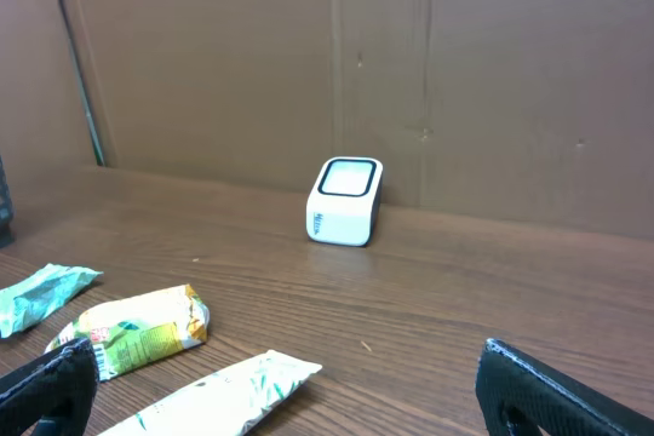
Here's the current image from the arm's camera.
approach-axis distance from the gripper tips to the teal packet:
25.7 centimeters
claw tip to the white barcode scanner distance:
43.6 centimeters
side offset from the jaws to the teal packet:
28.4 centimeters left
